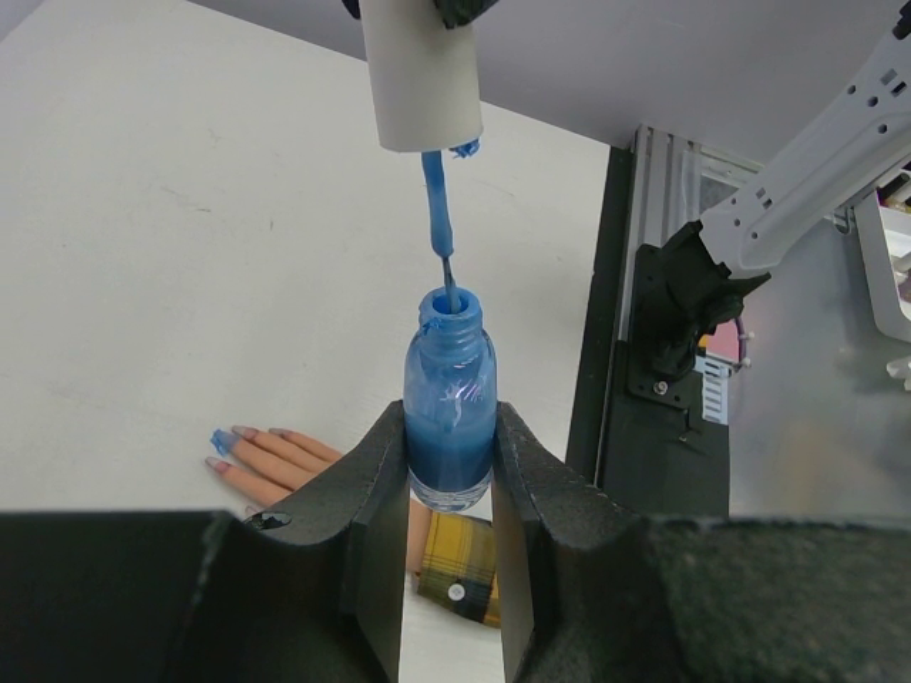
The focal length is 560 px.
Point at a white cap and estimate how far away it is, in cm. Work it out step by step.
Position in the image: (422, 63)
Endpoints: (371, 78), (475, 66)
Span in pixels = sqrt((475 - 371)^2 + (78 - 66)^2) = 105 px
True span ≈ 1.5 cm
Distance from the camera = focal length * true span / span in pixels = 560 * 1.5 / 105 = 8.0 cm
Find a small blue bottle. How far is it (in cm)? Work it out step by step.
Position in the image: (450, 362)
Endpoints: (404, 399), (496, 399)
Span in pixels = 496 - 404 = 92 px
True span ≈ 1.9 cm
Distance from the camera = focal length * true span / span in pixels = 560 * 1.9 / 92 = 11.6 cm
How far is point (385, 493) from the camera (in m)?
0.090
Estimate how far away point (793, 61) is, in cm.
65.1
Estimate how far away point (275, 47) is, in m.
0.683
